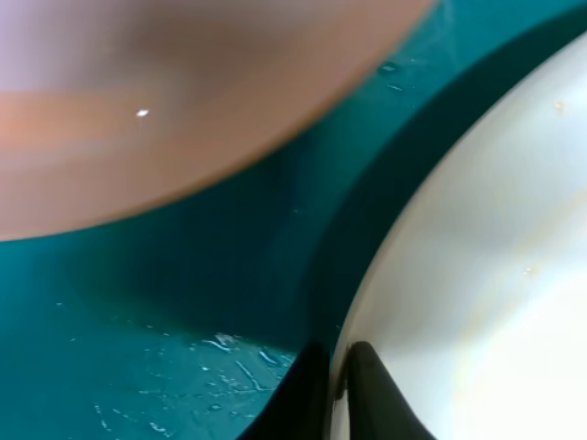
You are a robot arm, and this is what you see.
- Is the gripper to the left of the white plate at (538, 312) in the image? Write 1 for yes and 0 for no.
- 1
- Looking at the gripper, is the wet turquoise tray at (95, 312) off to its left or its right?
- Left.
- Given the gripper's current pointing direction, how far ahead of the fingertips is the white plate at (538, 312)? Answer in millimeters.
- Approximately 13 mm.
